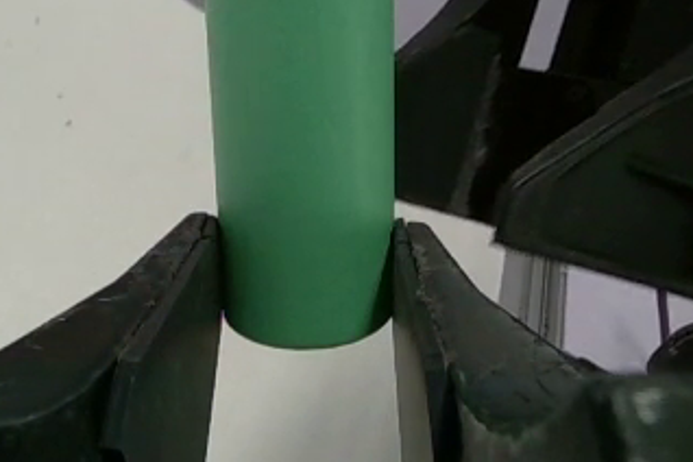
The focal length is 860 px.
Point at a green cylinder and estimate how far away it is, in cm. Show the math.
Position in the image: (299, 27)
Edges: (216, 153), (393, 153)
Apparent span = 393 - 216 = 177 px
Physical span: about 2.7 cm
Depth = focal length * physical span / apparent span = 860 * 2.7 / 177 = 13.1 cm
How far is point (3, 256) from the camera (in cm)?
41.6
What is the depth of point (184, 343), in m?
0.109
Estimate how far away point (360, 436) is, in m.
0.449
